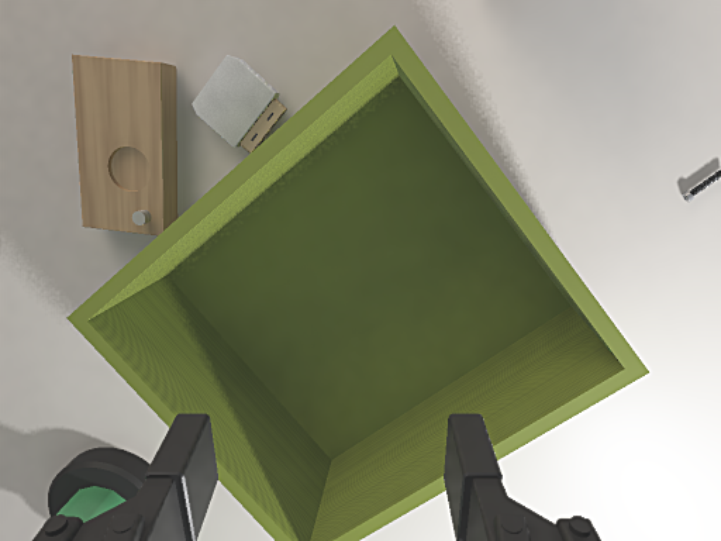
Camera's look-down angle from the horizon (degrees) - 73°
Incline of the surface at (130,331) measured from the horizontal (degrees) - 90°
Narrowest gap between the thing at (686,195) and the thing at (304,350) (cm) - 8 cm
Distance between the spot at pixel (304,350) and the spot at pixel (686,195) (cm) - 24 cm
